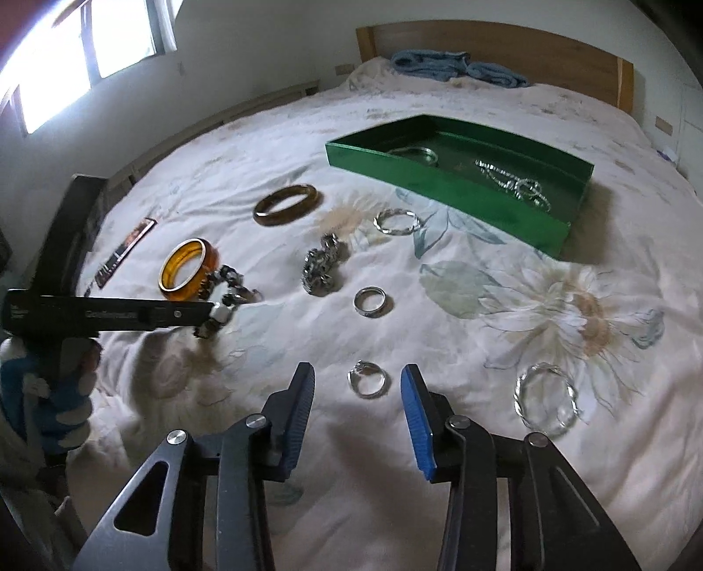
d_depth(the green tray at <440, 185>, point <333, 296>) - 1.8 inches
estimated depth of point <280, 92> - 57.7 inches
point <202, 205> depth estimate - 13.3 inches
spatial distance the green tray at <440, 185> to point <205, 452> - 9.9 inches
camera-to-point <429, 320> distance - 6.0 inches
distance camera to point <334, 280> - 7.4 inches
